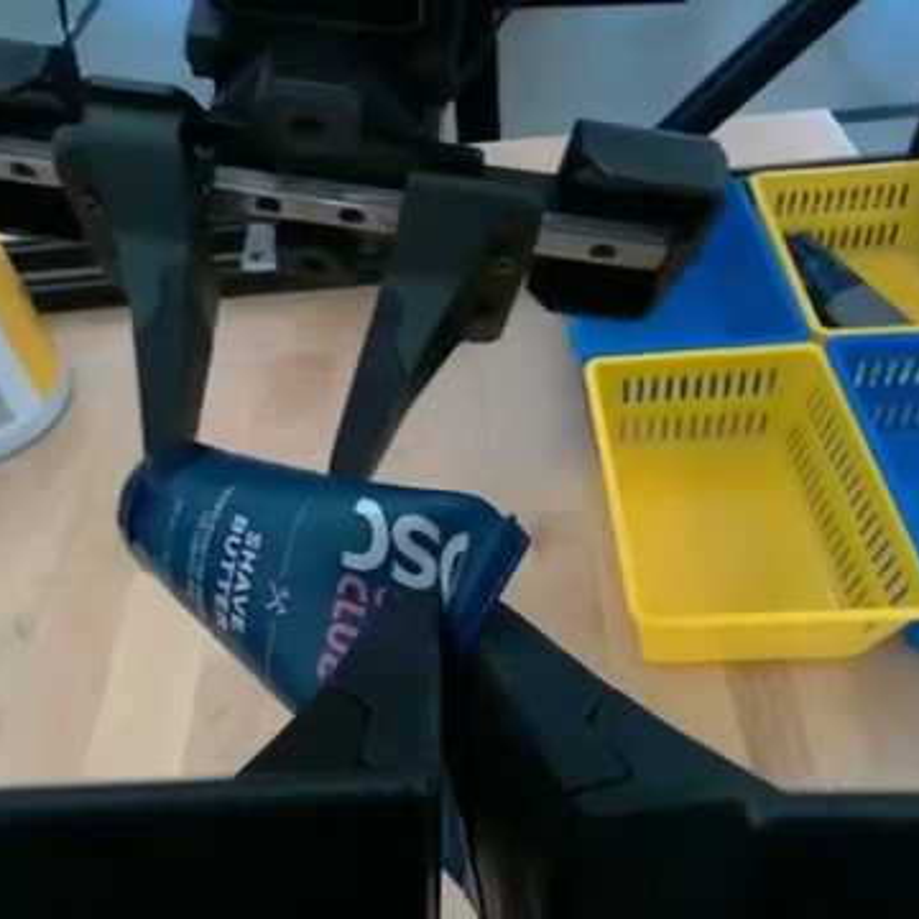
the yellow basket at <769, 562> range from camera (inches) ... 15.0
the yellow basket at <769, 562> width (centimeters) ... 11.5
